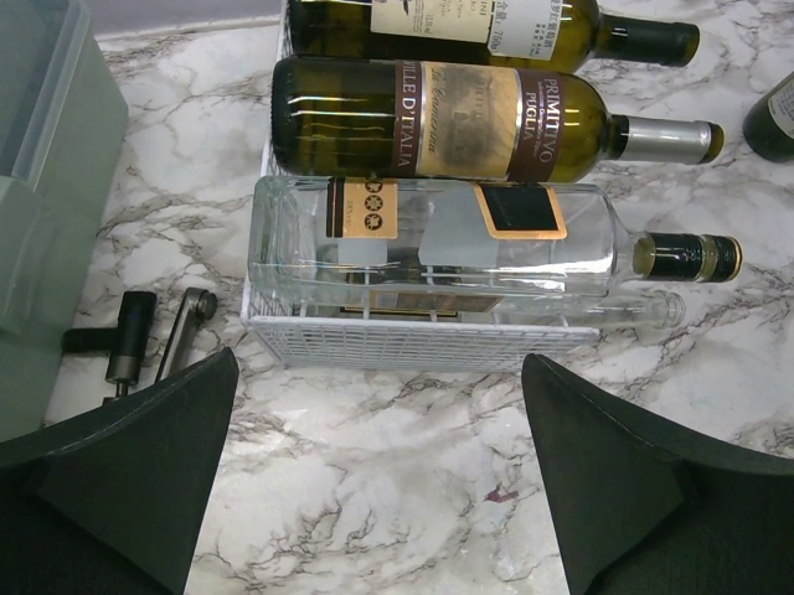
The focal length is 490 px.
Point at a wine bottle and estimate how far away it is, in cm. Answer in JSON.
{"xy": [525, 34], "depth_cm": 31.9}
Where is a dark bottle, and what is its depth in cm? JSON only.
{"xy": [771, 118], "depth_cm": 47.0}
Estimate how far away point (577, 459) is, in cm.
10.5
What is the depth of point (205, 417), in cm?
12.7
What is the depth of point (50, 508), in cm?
7.2
